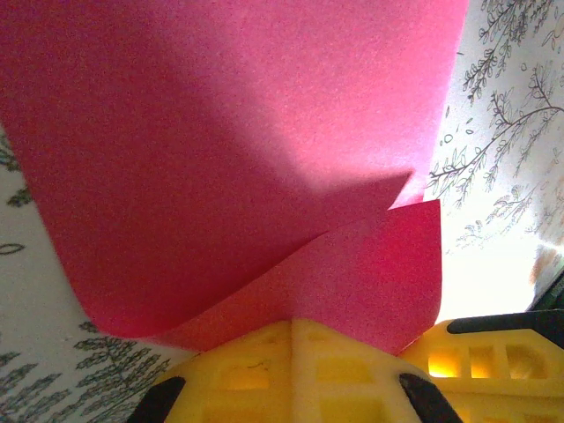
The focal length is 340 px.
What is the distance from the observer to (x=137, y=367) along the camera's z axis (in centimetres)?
6.8

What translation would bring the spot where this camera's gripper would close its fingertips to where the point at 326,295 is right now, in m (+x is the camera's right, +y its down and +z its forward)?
(0.010, -0.011, 0.001)

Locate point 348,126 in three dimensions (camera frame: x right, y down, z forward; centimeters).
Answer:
(1.5, -2.0, 8.0)

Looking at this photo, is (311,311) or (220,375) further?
(311,311)

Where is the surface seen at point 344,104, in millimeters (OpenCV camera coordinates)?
(13, -24, 77)

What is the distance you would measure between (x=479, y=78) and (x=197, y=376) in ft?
0.389

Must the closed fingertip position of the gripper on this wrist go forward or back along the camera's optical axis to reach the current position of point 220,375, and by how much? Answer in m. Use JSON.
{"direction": "back", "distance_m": 0.027}

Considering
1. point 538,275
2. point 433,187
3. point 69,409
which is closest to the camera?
point 69,409

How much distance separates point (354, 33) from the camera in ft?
0.234

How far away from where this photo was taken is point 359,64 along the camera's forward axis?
2.97 inches

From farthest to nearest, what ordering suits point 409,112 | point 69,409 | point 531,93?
point 531,93 > point 409,112 > point 69,409

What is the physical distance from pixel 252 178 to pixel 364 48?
0.125 ft

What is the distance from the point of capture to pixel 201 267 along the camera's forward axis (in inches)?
2.66

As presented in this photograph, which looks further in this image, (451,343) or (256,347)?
(451,343)

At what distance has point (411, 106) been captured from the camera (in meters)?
0.092

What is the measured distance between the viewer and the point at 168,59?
51 millimetres

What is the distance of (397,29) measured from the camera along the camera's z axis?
0.258 ft

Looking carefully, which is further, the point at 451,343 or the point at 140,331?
the point at 451,343

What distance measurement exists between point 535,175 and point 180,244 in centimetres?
19.9

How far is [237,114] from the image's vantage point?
0.201 feet

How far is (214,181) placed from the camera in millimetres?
63

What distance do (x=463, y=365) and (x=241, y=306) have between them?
0.269ft

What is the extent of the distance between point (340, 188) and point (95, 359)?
0.206 feet

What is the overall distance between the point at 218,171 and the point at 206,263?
0.062ft

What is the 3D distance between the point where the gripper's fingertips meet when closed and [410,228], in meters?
0.050

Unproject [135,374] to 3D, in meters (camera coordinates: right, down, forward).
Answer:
(-0.030, 0.032, 0.068)

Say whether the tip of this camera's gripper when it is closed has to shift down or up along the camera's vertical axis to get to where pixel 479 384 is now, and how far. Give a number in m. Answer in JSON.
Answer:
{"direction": "down", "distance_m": 0.019}
